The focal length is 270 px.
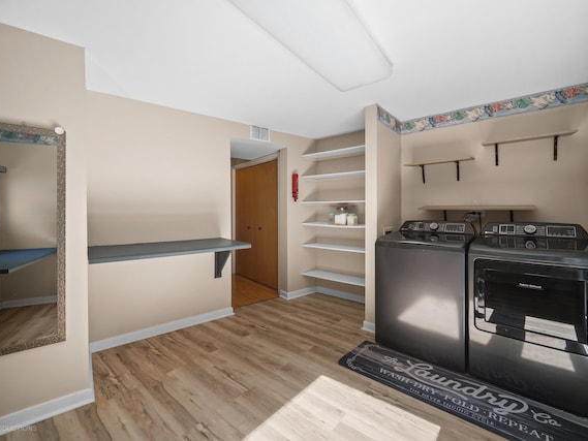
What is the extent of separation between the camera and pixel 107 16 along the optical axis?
142 cm

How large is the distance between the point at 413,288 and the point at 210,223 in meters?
2.18

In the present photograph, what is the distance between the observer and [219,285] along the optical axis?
3133mm

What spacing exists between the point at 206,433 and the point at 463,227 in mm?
2584

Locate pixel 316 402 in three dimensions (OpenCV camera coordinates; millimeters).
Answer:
(150, 1199, 1770)

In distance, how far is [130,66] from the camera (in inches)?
76.6

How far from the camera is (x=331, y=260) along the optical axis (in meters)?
4.02

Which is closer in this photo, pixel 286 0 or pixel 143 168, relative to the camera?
pixel 286 0

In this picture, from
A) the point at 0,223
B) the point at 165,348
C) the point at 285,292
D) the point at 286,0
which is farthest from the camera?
the point at 285,292

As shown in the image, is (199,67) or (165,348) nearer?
(199,67)

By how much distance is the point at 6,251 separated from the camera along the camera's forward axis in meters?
1.54

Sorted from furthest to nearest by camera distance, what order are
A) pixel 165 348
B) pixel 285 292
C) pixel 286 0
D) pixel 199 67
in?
pixel 285 292
pixel 165 348
pixel 199 67
pixel 286 0

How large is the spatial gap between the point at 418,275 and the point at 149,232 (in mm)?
2518

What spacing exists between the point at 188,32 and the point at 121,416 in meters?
2.33

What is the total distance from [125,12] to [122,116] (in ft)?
4.22

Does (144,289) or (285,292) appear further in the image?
(285,292)

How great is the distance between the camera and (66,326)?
5.50 feet

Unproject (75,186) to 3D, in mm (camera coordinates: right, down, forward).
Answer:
(-1391, -216, 1696)

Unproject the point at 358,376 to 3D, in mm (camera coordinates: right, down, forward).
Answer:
(487, 1186, 2045)

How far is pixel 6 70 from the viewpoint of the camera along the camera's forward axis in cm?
149

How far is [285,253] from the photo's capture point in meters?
3.87

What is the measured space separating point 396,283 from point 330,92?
178 centimetres

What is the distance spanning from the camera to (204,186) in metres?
3.00
